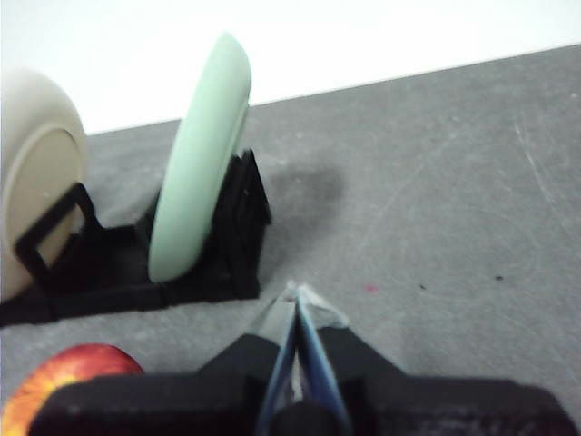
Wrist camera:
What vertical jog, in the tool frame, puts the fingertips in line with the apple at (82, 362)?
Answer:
It's 7.8 cm down.
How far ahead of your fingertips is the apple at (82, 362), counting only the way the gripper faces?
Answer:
5.9 cm.
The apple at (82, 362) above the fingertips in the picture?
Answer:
No.
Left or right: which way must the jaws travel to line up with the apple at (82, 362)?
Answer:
Confirmed: left.
